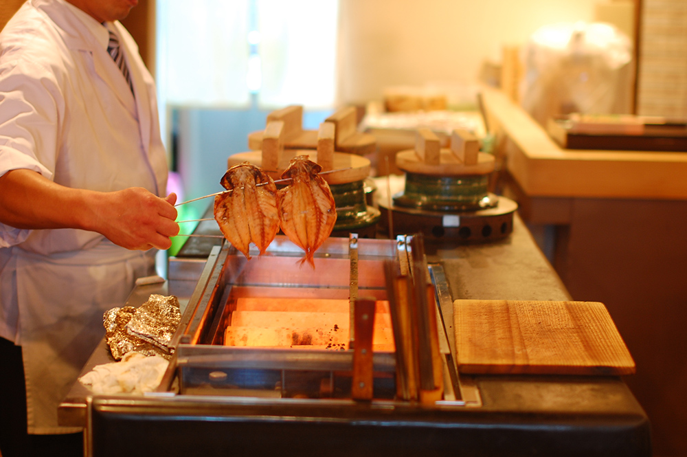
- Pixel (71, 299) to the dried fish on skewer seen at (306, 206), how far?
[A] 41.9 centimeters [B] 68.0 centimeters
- B
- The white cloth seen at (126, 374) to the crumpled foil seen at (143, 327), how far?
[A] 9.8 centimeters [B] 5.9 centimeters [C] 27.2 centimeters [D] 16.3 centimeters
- D
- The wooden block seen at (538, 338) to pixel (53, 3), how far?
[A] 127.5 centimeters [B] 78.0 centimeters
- A
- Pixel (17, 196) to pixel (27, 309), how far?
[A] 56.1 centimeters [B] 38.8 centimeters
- B
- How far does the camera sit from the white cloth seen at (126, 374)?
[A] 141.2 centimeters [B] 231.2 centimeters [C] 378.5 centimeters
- A
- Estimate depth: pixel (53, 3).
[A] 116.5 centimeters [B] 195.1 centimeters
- B
